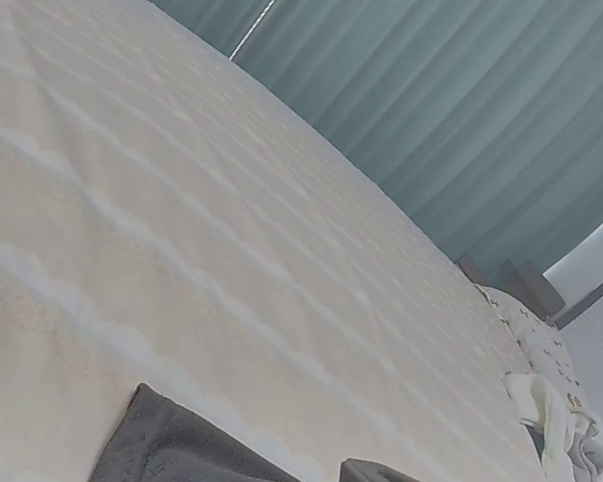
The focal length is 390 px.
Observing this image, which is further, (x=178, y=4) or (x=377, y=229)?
(x=178, y=4)

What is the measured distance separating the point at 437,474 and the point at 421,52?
157.6 cm

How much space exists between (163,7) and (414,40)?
0.987 m

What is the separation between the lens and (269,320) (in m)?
0.252

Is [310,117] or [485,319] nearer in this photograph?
[485,319]

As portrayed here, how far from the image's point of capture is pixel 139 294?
0.177 m

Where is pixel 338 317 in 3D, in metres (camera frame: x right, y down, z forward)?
(0.032, 0.063, 0.338)

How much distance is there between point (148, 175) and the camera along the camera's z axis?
26.6cm

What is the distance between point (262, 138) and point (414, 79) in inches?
46.96

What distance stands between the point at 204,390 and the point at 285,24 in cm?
158.4

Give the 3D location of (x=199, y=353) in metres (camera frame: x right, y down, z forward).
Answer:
(-0.047, 0.055, 0.182)

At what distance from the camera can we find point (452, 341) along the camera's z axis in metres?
0.627

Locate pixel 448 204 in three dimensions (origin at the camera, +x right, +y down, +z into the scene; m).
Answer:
(0.660, -0.164, 1.821)

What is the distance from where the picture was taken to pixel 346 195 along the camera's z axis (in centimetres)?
76.7

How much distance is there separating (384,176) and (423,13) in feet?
2.189

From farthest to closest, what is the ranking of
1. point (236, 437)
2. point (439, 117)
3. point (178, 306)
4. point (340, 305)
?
point (439, 117), point (340, 305), point (178, 306), point (236, 437)

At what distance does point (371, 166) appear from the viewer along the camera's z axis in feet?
5.667

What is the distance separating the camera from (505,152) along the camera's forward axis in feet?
5.601

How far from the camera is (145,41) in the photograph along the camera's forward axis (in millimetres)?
596

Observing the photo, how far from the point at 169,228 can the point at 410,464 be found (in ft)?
0.782

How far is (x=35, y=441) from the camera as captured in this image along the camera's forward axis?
93 millimetres

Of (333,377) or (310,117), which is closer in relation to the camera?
(333,377)

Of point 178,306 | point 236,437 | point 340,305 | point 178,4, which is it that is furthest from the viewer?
point 178,4
